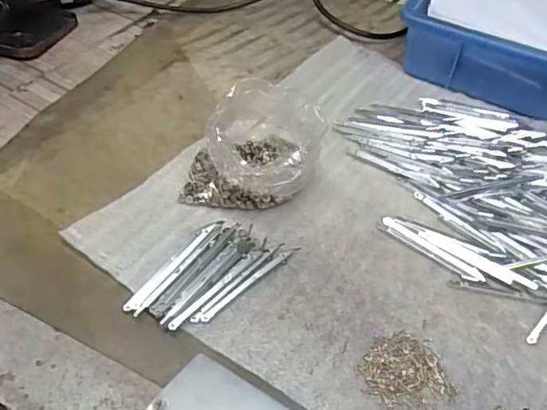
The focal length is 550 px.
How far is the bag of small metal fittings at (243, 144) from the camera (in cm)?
45.4
